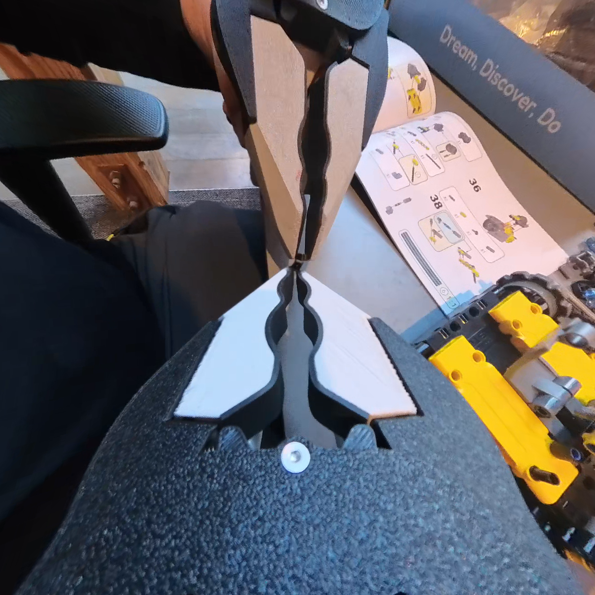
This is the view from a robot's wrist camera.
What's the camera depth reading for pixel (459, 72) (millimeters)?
254 mm, roughly.
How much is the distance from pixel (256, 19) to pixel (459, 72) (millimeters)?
Somewhere around 261 mm.
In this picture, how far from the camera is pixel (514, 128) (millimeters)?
Somewhere near 239 mm.
